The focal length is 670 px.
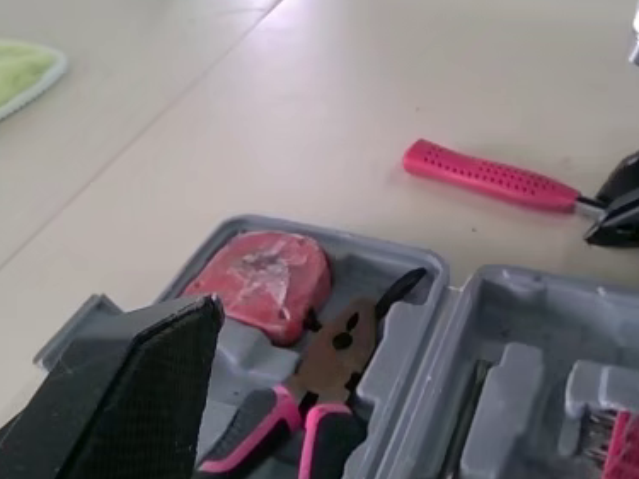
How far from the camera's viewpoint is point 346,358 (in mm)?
274

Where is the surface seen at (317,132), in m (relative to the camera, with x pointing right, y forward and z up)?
(0.000, 0.434, 0.069)

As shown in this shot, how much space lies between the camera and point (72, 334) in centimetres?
28.2

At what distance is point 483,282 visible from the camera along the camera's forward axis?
0.956ft

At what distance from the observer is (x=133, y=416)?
0.072 metres

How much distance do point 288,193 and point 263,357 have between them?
0.127 meters

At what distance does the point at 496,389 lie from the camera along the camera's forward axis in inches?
10.01

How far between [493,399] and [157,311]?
191 mm

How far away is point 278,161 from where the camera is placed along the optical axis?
416 mm

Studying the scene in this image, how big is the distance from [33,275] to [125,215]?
58mm

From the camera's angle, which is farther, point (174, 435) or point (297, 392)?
point (297, 392)

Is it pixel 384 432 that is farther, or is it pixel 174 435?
pixel 384 432

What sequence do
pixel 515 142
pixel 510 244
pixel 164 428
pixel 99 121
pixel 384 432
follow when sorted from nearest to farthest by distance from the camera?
pixel 164 428
pixel 384 432
pixel 510 244
pixel 515 142
pixel 99 121

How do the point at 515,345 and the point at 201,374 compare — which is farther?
the point at 515,345

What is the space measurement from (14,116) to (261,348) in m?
0.307

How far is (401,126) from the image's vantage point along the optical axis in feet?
1.405

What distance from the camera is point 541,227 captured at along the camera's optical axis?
1.122 feet

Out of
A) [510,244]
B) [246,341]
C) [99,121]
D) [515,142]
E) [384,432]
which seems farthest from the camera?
[99,121]

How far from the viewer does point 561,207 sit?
0.345m

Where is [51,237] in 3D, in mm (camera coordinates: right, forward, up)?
(-144, 385, 1)

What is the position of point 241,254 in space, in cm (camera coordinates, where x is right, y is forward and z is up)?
(-3.6, 32.4, -0.7)

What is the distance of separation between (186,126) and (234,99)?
0.041m
